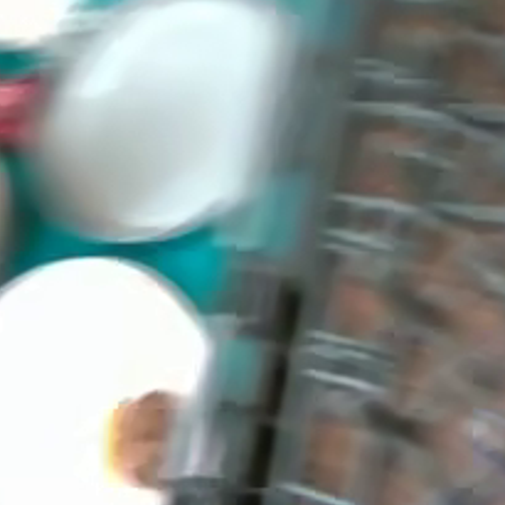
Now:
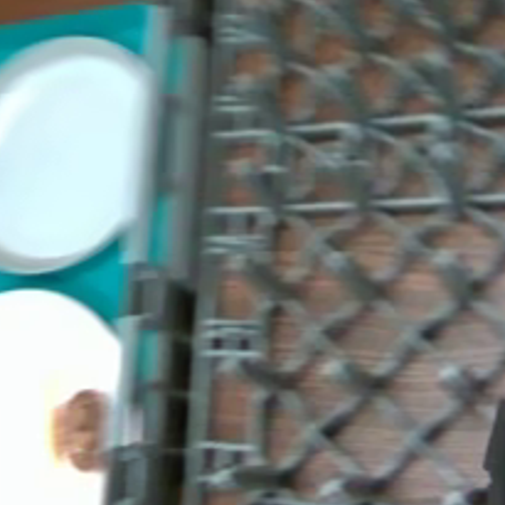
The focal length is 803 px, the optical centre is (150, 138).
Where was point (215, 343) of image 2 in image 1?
[319, 363]
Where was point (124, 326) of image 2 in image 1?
[215, 325]
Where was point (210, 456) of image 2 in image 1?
[296, 504]
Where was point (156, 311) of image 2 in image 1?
[259, 314]
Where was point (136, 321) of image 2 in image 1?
[234, 323]
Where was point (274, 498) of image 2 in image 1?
out of view
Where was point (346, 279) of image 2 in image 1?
out of view
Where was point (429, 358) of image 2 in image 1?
out of view
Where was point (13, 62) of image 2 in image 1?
out of view
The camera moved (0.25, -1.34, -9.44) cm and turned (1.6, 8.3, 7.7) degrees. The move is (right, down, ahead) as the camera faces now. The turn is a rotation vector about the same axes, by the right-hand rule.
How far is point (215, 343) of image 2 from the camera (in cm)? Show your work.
Match in image 1: (319, 363)
Lens distortion: small
Without the rotation = (319, 363) rotated by (-1.6, -8.3, -7.7) degrees = (231, 365)
Shift in y = 365 - 343 = 22 px
Pixels from centre = 365 - 138 = 227 px
Depth = (focal length × move down - pixels from centre × move ahead) / shift = (803 × (-1.34) - 227 × (-9.44)) / 22 = (-1076.02 - (-2142.88)) / 22 = 1066.86 / 22 = 48.5 cm
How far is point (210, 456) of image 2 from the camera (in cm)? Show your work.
Match in image 1: (296, 504)
Lens distortion: small
Without the rotation = (296, 504) rotated by (-1.6, -8.3, -7.7) degrees = (228, 509)
Shift in y = 509 - 456 = 53 px
Pixels from centre = 509 - 138 = 371 px
Depth = (focal length × move down - pixels from centre × move ahead) / shift = (803 × (-1.34) - 371 × (-9.44)) / 53 = (-1076.02 - (-3502.24)) / 53 = 2426.22 / 53 = 45.8 cm
